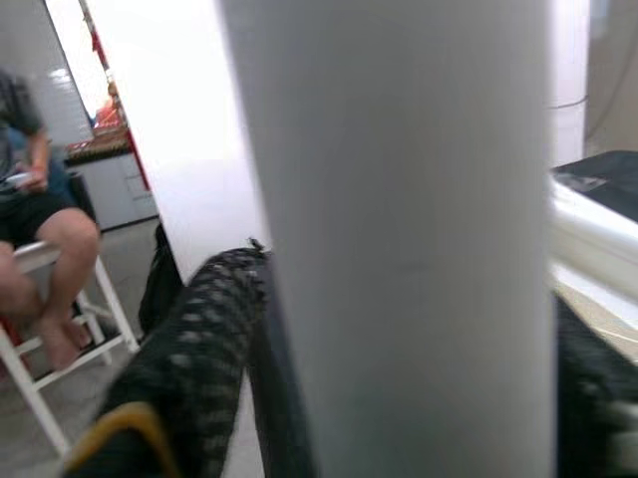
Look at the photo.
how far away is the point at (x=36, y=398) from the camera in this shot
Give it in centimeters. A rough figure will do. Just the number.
85

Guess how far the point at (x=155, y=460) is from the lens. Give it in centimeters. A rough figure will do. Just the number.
6

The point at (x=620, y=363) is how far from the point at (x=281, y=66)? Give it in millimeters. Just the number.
67

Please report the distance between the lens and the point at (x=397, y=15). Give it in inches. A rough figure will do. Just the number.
2

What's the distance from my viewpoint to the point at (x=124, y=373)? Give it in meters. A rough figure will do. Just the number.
0.07

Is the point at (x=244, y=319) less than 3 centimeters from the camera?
No

